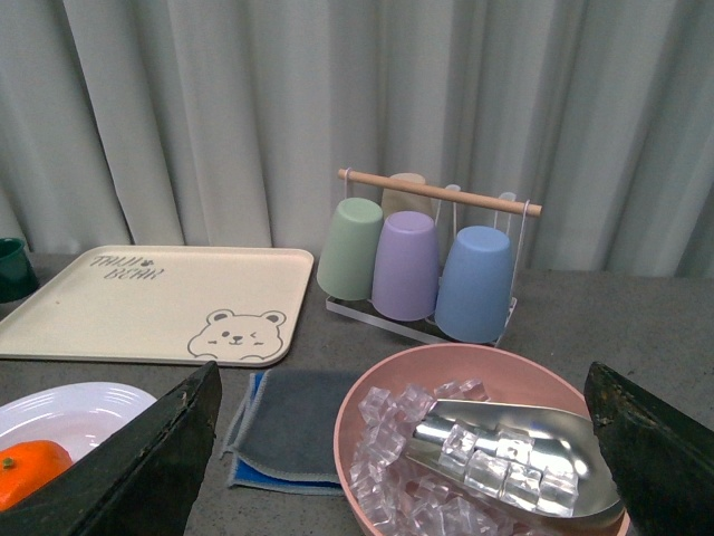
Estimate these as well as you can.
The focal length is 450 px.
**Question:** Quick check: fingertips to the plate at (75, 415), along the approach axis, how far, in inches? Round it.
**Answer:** The plate at (75, 415): 9 in.

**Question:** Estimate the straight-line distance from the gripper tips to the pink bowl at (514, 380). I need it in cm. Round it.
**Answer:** The gap is 32 cm.

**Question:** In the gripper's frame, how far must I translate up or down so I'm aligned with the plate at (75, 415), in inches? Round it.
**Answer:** It's 10 in down.

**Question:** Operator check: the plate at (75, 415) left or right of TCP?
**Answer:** The answer is left.

